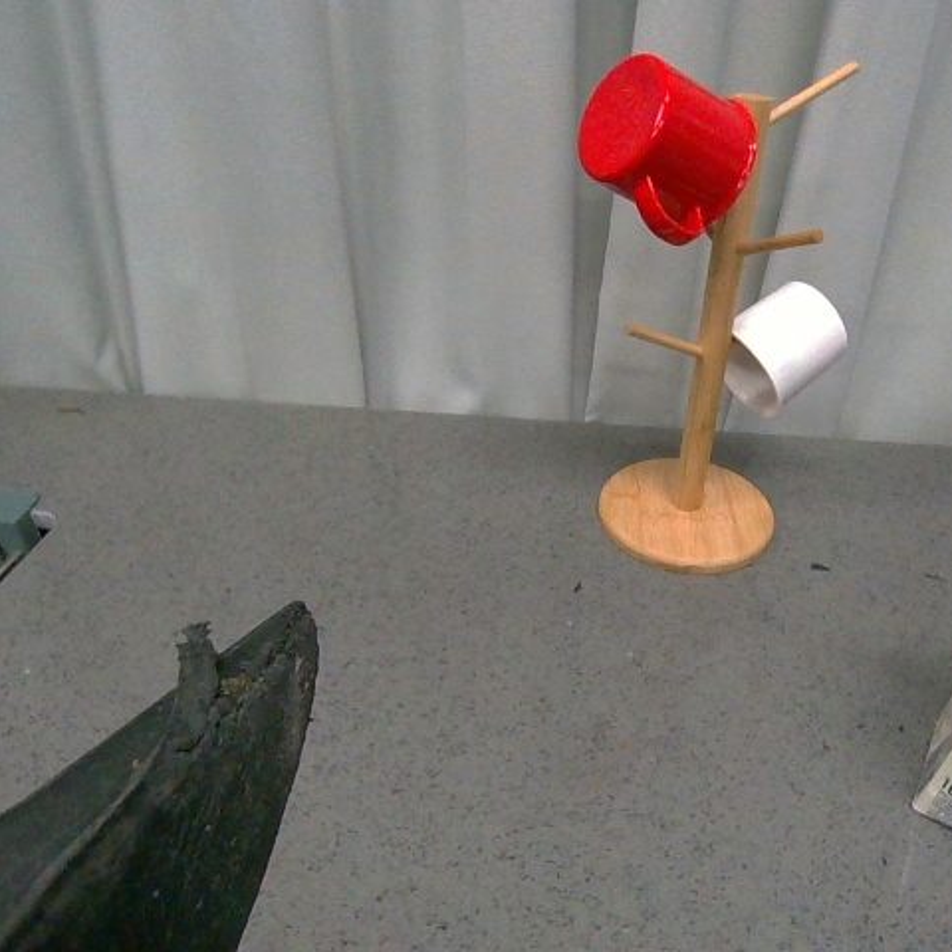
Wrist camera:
1. How wide do my fingers need to spread to hold the white cup? A rough figure will do. Tell me briefly.
6 centimeters or so.
2. To grasp the red mug, what opening width is needed? A rough figure will do. Tell me briefly.
6 centimeters
3. How long is the white cup in actual size? A rough figure will do. Tell me briefly.
Roughly 9 centimeters.
4. Length of the red mug (longest side)? A rough figure will do. Tell me briefly.
It comes to about 9 centimeters.
